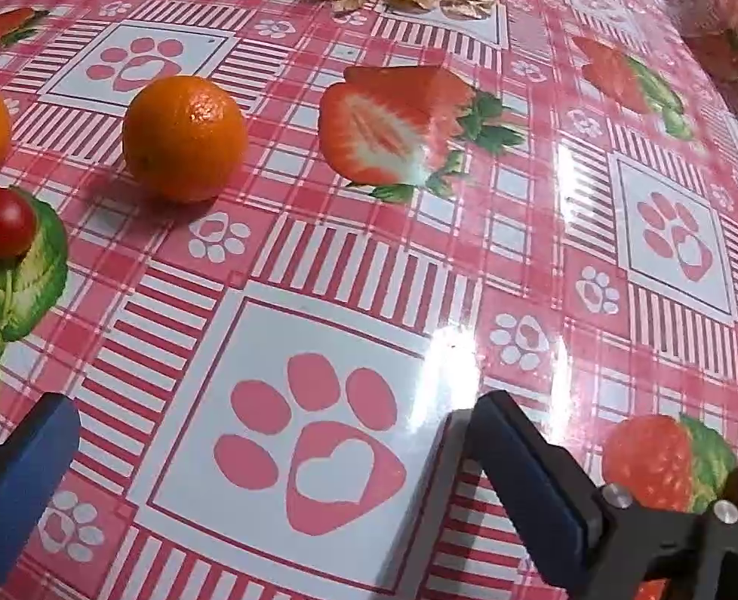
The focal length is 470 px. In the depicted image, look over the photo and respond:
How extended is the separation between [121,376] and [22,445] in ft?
0.132

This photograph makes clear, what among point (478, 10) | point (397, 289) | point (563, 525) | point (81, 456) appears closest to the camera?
point (563, 525)

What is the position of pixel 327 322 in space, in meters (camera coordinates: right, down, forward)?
(-0.011, 0.006, 0.126)

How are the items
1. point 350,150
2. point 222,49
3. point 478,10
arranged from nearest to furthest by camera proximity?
point 350,150 < point 222,49 < point 478,10

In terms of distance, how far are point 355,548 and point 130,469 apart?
5.8 cm

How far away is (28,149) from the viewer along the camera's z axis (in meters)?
0.137

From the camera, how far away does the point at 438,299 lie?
0.448ft

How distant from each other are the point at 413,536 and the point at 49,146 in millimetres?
181

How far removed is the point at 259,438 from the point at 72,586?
0.064 metres

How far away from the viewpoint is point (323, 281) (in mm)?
132

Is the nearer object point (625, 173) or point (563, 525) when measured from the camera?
point (563, 525)

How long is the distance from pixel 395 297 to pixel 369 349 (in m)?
0.018

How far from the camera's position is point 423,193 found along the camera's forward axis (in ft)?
0.507

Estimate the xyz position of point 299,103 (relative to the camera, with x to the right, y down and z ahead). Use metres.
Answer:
(-0.025, -0.076, 0.167)

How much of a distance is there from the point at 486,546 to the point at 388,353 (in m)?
0.059

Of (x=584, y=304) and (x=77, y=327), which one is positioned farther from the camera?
(x=584, y=304)

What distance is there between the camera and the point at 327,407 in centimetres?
11.6

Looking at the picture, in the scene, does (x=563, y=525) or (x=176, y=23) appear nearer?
(x=563, y=525)

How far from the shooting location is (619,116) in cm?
20.7

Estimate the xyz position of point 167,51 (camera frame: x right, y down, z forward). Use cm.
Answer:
(-8.7, -11.3, 17.4)

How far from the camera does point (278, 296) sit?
0.419 feet

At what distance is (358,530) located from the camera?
0.338ft

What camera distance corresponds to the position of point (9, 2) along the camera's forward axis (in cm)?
18.9
